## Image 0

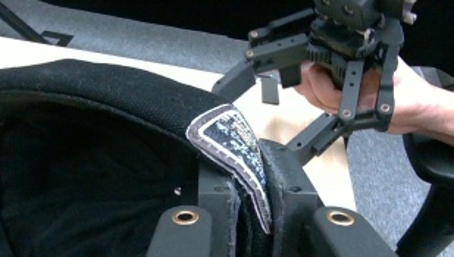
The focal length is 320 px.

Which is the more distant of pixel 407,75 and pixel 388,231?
pixel 388,231
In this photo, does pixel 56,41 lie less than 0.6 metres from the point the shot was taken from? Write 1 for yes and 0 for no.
0
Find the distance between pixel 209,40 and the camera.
1.410 metres
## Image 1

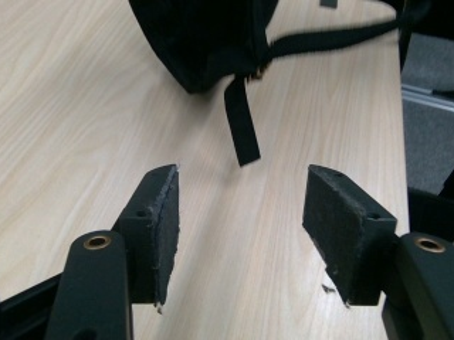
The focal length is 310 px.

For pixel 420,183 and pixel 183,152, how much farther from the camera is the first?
0.818 metres
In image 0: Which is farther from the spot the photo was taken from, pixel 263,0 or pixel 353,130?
pixel 263,0
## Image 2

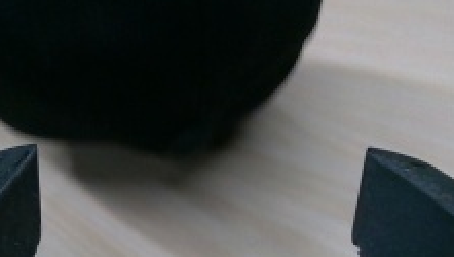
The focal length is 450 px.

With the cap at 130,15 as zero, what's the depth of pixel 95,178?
0.090 metres
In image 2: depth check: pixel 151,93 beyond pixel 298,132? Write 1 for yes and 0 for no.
0
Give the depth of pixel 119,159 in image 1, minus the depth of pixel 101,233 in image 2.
0.036 metres
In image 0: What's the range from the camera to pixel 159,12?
1.303 metres
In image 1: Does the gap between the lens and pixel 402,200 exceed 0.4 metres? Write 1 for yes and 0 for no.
0
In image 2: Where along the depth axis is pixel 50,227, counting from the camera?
0.203 metres
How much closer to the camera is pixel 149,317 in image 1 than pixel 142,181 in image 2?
0.047 metres
